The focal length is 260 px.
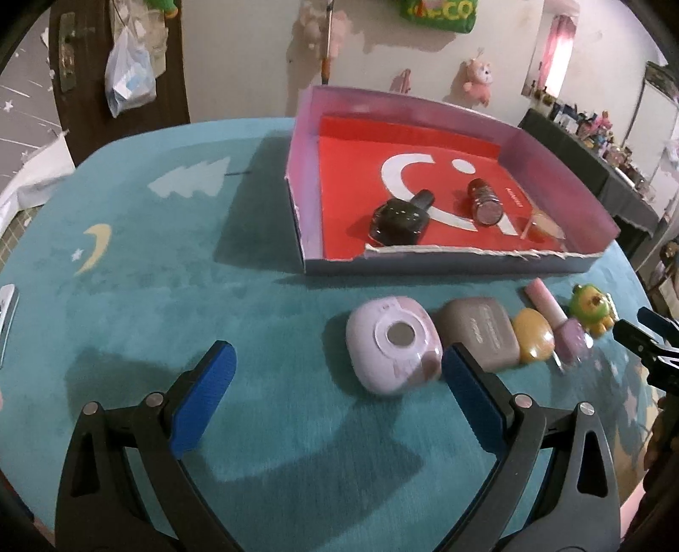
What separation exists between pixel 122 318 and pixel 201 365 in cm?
9.9

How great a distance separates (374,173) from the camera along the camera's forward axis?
0.246 metres

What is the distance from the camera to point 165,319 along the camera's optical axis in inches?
5.19

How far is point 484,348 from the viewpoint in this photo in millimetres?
120

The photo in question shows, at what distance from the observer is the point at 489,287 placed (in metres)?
0.169

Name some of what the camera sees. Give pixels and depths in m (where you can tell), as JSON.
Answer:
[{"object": "purple cardboard tray", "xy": [565, 178]}, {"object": "rounded pink plastic case", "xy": [393, 346], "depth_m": 0.113}]

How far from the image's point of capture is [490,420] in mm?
62

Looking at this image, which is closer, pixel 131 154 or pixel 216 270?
pixel 216 270

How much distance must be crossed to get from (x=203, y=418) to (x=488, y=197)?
9.93 inches

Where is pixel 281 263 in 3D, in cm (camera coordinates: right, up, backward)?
(-3.6, 0.5, -16.7)

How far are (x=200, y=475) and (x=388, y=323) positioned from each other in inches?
4.74

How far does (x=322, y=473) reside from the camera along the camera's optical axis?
0.093 meters

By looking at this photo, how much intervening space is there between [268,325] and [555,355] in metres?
0.197

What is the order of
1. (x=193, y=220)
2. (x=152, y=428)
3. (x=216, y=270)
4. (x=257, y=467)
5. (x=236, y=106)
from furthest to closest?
(x=236, y=106)
(x=193, y=220)
(x=216, y=270)
(x=257, y=467)
(x=152, y=428)

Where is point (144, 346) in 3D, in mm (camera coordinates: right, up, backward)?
(-113, -44, -119)

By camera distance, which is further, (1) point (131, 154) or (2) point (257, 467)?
(1) point (131, 154)

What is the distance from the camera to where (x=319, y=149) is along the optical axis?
0.876 feet

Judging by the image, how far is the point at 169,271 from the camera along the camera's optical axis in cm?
15.4
